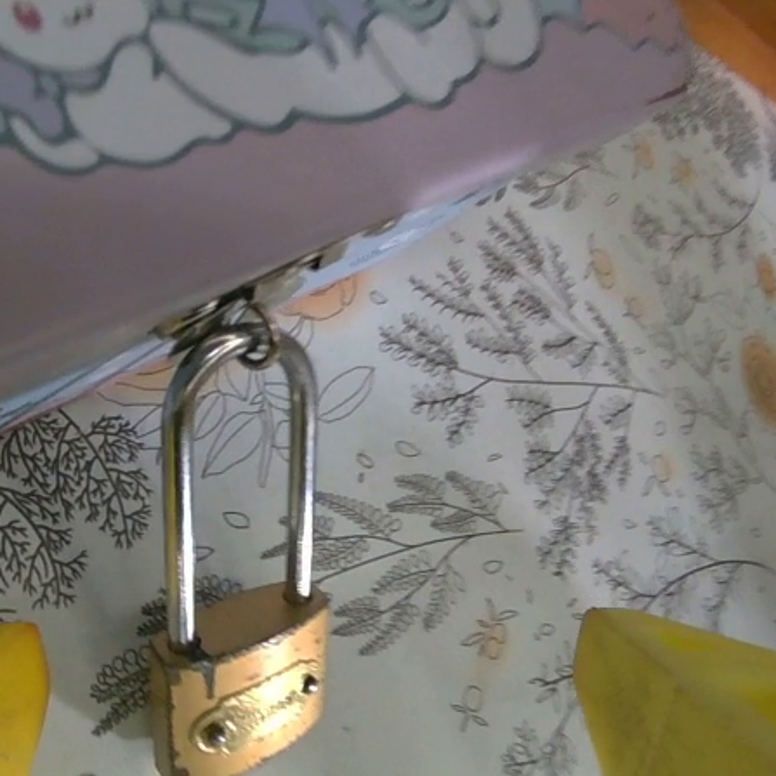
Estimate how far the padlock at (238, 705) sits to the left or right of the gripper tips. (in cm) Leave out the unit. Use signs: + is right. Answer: -1.1
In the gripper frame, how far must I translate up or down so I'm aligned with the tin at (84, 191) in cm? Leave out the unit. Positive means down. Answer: -6.4
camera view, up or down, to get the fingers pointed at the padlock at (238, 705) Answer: down
